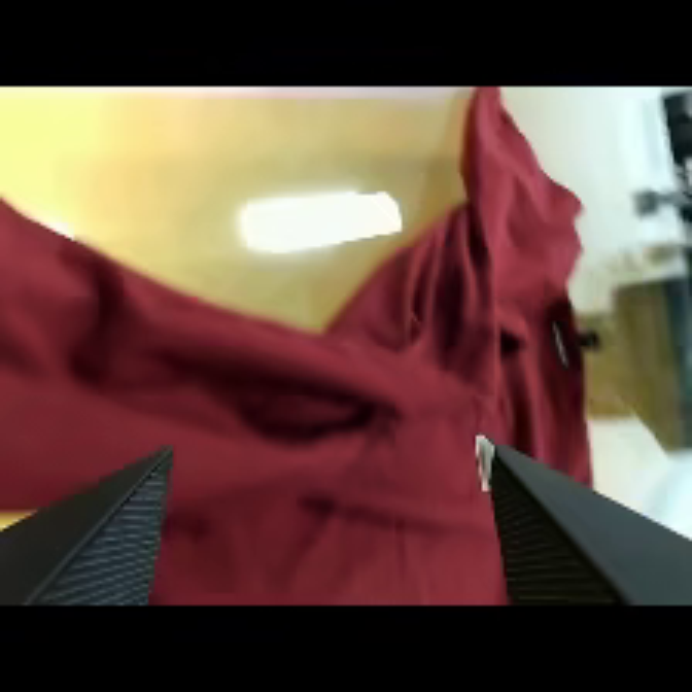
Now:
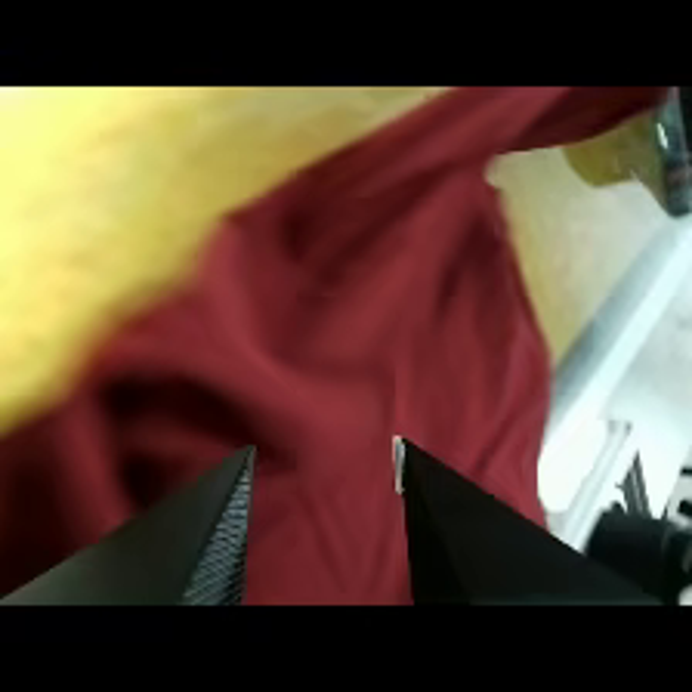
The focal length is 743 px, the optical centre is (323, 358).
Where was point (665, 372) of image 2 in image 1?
out of view
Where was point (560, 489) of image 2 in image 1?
out of view
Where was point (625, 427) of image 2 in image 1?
out of view
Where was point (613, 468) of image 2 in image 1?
out of view
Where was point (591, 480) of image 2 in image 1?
out of view
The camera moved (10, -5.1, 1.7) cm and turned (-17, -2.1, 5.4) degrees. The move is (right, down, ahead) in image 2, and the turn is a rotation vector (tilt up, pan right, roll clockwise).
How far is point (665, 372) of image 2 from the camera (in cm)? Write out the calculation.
Same point in image 1: out of view, so can't triangulate
Estimated depth ≈ 103.3 cm
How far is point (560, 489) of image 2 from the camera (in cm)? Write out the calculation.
Same point in image 1: out of view, so can't triangulate
Estimated depth ≈ 79.6 cm
